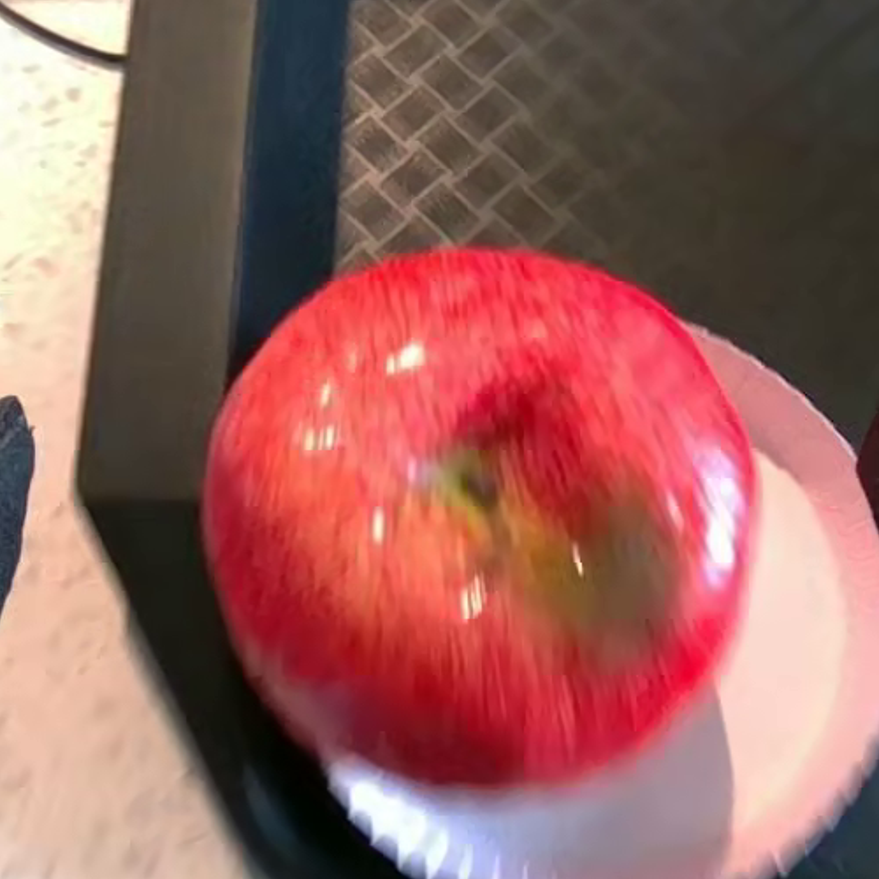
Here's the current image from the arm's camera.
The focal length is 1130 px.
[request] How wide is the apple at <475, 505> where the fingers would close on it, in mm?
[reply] Somewhere near 74 millimetres.
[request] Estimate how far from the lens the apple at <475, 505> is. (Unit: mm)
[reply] 144 millimetres.
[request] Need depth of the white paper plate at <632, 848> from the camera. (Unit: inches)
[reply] Its depth is about 7.1 inches.
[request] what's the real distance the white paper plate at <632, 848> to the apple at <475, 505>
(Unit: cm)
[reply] Roughly 7.3 centimetres in a straight line.
